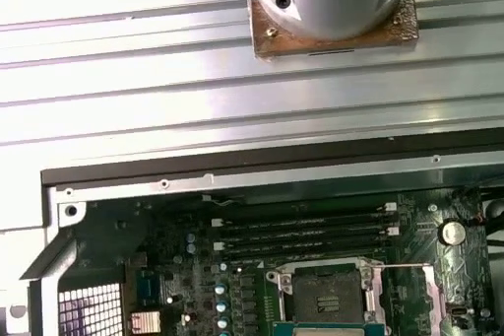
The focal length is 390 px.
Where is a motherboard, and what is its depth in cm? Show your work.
Pixel: (229, 267)
Opposite edges: (135, 310), (492, 302)
Span in pixels = √((492 - 135)² + (310 - 302)²) = 357 px
True span ≈ 30.1 cm
Distance from the camera = focal length × true span / span in pixels = 390 × 30.1 / 357 = 32.9 cm
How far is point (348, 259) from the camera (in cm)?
33.9
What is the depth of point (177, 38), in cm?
38.1
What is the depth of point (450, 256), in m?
0.339
